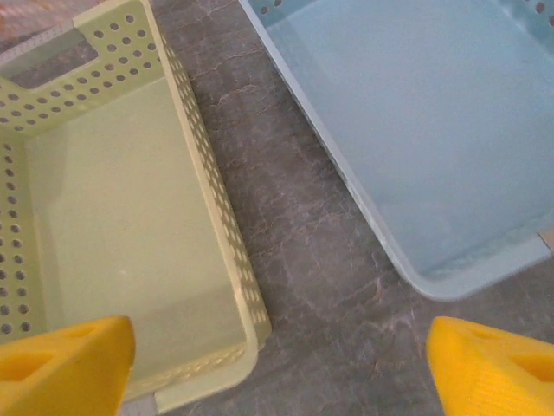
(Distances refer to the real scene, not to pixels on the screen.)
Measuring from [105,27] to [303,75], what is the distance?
0.572 feet

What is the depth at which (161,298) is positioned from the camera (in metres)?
0.279

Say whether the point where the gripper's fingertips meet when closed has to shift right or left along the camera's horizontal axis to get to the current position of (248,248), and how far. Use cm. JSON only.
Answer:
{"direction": "left", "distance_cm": 2.6}

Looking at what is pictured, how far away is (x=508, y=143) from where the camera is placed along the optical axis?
25.5 centimetres

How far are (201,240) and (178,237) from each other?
21 mm

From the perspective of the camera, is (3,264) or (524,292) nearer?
(524,292)

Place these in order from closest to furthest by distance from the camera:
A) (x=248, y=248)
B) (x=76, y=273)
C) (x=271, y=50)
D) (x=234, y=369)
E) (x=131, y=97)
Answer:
(x=234, y=369), (x=271, y=50), (x=248, y=248), (x=76, y=273), (x=131, y=97)

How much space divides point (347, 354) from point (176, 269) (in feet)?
0.498

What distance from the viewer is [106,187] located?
0.317m

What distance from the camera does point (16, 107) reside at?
0.309 m

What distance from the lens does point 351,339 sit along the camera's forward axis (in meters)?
0.246

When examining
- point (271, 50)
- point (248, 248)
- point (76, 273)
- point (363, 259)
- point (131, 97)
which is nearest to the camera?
point (271, 50)

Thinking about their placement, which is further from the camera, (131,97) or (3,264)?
(131,97)

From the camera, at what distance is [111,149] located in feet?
1.075

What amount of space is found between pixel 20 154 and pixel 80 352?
35.6 centimetres

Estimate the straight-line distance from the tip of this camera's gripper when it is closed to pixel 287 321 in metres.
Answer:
0.173

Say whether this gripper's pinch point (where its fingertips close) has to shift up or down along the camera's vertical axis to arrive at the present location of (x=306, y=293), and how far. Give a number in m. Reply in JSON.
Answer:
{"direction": "down", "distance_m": 0.033}

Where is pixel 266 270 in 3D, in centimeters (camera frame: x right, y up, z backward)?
(-1.1, -5.3, -27.1)

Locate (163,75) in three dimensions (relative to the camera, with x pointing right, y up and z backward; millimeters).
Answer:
(-118, 130, -338)

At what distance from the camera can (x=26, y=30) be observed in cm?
40.4

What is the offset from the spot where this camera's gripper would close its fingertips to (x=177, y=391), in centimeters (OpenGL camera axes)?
(-5.5, -6.4, -8.5)

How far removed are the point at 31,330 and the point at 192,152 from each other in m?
0.209

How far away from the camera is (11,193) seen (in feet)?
1.016

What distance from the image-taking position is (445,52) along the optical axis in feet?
0.936

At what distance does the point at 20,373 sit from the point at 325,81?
289mm

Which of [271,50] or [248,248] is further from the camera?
[248,248]

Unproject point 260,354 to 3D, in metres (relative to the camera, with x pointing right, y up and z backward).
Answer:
(-0.015, -0.113, -0.256)
